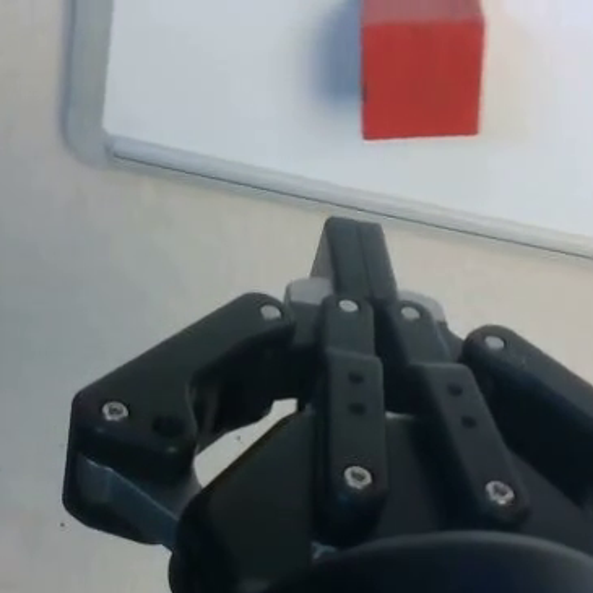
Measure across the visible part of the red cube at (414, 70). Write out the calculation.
True span ≈ 4.8 cm
Opposite edges: (361, 70), (481, 70)
Span in the image = 481 - 361 = 120 px
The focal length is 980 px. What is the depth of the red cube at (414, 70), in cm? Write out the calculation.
Distance from the camera = focal length · true span / span in the image = 980 · 4.8 / 120 = 39.2 cm
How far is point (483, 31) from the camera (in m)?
0.392
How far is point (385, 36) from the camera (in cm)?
39.6
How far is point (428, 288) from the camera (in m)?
0.535
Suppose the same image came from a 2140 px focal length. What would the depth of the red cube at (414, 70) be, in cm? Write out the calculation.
Distance from the camera = focal length · true span / span in the image = 2140 · 4.8 / 120 = 85.6 cm
